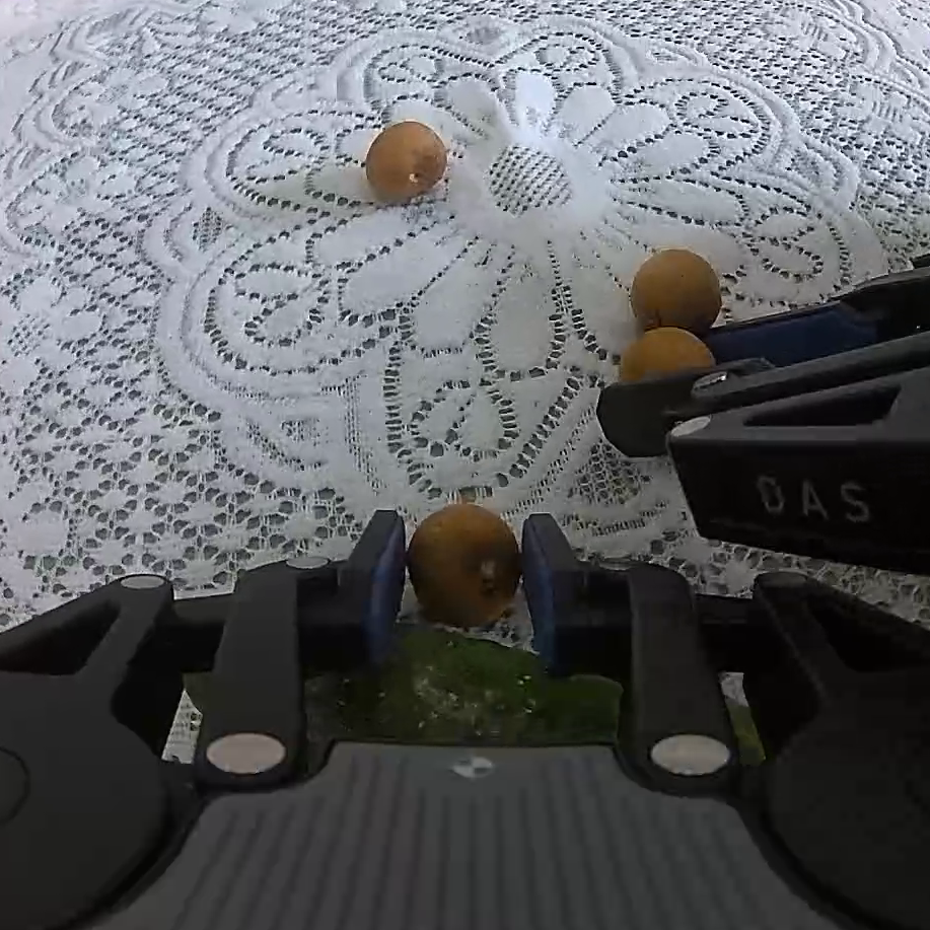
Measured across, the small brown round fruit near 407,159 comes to 2.7 cm.
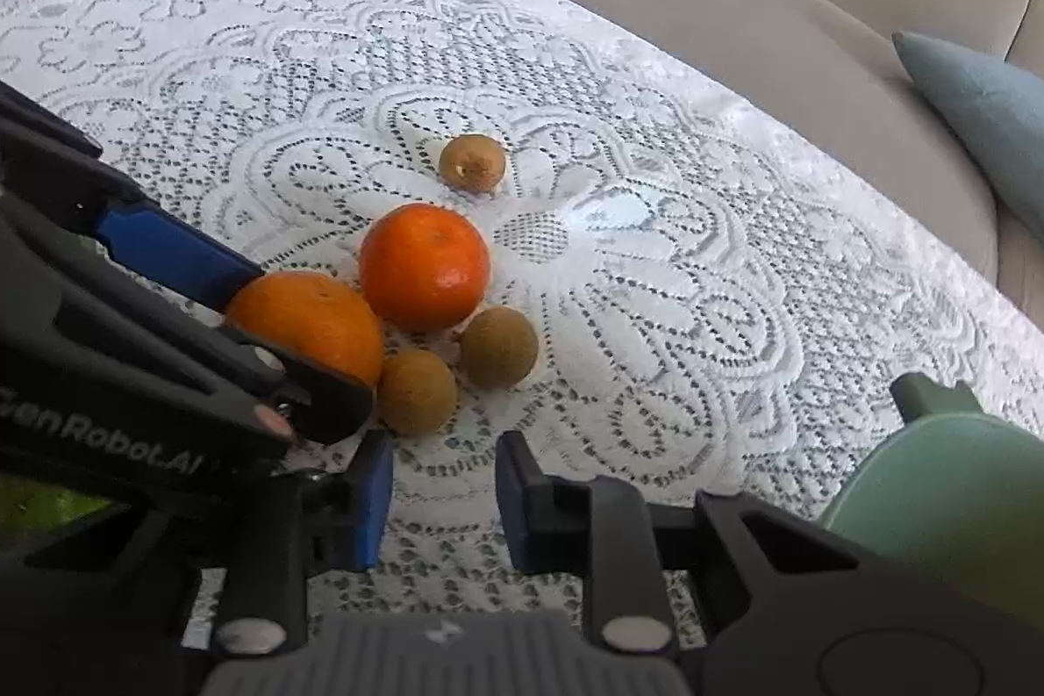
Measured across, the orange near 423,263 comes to 4.2 cm.
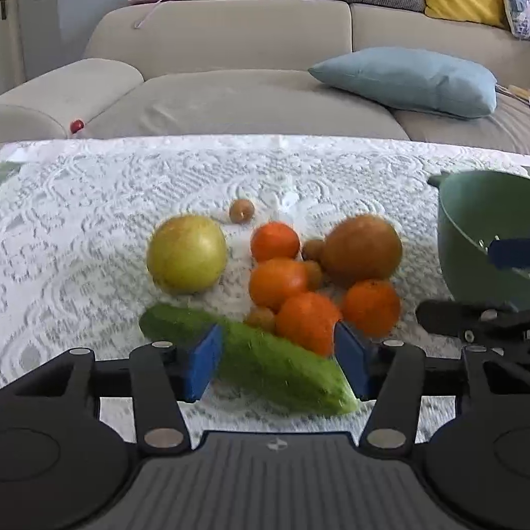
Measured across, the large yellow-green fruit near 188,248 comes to 6.4 cm.
